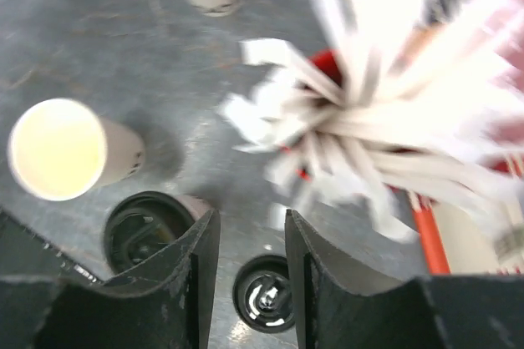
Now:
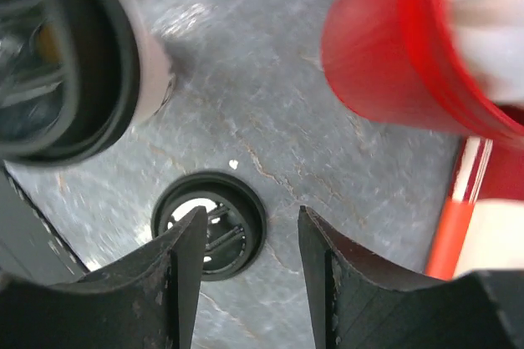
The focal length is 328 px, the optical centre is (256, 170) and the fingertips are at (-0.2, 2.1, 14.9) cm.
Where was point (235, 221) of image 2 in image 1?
[283, 283]
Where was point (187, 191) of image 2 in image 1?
[247, 275]
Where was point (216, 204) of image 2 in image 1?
[267, 276]
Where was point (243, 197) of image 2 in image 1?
[283, 266]
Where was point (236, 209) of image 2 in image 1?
[281, 275]
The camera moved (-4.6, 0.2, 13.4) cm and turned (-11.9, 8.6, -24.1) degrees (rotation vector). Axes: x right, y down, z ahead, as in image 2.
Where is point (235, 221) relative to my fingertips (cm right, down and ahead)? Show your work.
Same point in image 1: (283, 283)
Lens distortion: small
With the camera's turn undone = (283, 283) rotated by (11.9, -8.6, 24.1) degrees = (202, 204)
Parallax in x = 202 − 235 = -33 px
Pixels from centre = 202 − 256 = -54 px
Depth = (focal length × move right − pixels from centre × move ahead) ÷ parallax = (328 × (-4.6) − (-54) × 13.4) ÷ (-33) = (-1508.8 − (-723.6)) ÷ (-33) = -785.2 ÷ (-33) = 23.8 cm
Right of the camera = (x − centre x) × depth ÷ focal length = (235 − 256) × 23.8 ÷ 328 = -1.5 cm
Down from the camera = (y − centre y) × depth ÷ focal length = (221 − 170) × 23.8 ÷ 328 = 3.7 cm
From the fingertips = (right, down, depth) − fingertips = (-1.5, 3.7, 23.8) − (-0.2, 2.1, 14.9) = (-1.3, 1.6, 8.9) cm
Between the fingers? no
